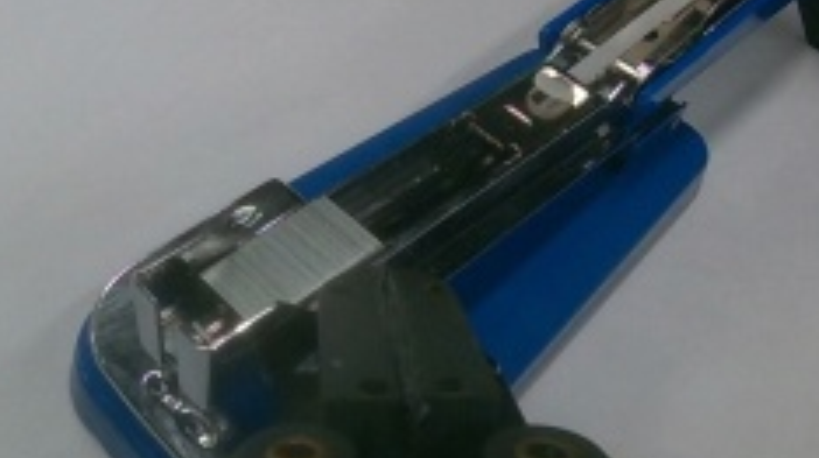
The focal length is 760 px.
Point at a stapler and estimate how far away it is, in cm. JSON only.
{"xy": [586, 211], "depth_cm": 14.4}
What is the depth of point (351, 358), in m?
0.080
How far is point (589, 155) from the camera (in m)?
0.137
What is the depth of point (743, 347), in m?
0.143
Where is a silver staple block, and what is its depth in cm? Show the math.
Position in the image: (288, 253)
Opposite edges: (225, 301), (352, 219)
Apparent size = sqrt((352 - 225)^2 + (301 - 219)^2) = 151 px
Physical size: about 2.0 cm
Depth = focal length * physical size / apparent size = 760 * 2.0 / 151 = 10.1 cm
